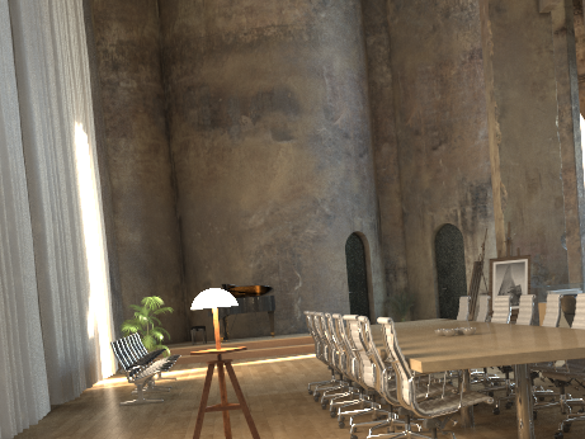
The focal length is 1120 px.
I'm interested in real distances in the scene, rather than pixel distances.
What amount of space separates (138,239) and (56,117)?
32.9 ft

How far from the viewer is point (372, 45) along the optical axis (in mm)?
28575

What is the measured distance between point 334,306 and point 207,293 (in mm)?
20587

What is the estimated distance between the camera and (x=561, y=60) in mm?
21223

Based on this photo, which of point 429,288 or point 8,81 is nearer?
point 8,81

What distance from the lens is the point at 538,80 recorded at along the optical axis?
2010 cm

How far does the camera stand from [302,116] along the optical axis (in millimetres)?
26443

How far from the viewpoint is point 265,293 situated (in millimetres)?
25296

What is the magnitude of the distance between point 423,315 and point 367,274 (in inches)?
69.1

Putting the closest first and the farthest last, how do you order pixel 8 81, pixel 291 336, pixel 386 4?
pixel 8 81 → pixel 291 336 → pixel 386 4

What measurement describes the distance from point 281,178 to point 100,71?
482cm

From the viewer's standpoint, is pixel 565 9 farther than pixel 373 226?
No

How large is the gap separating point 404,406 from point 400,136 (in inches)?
838

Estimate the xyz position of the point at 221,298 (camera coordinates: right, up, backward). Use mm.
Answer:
(-369, -411, -5783)

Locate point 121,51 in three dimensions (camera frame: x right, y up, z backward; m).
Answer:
(-4.00, 3.86, -26.77)

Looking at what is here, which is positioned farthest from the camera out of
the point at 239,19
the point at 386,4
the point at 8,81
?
the point at 386,4

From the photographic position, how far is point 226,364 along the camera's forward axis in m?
5.82

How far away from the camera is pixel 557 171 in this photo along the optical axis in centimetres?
2002

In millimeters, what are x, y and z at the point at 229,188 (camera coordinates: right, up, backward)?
(-1487, 700, -26418)

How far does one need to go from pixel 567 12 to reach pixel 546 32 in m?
1.35

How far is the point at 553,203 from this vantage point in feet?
65.5

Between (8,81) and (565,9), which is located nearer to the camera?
(8,81)

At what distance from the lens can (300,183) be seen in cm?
2628
